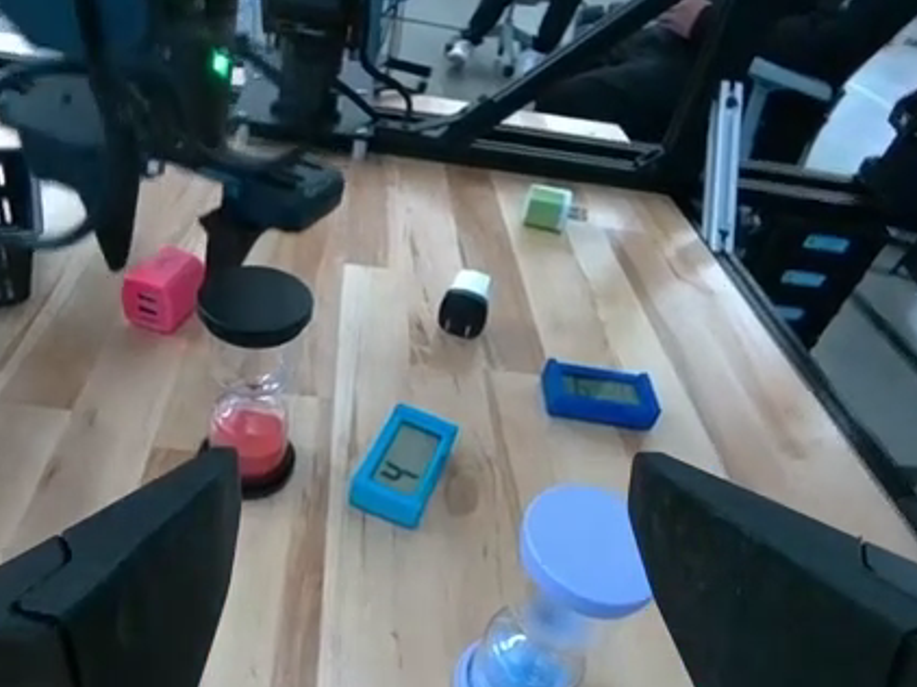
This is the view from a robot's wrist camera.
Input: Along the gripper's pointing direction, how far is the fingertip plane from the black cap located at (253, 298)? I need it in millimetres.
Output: 180 millimetres
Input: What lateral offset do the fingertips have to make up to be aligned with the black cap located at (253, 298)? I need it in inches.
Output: left 2.3 inches
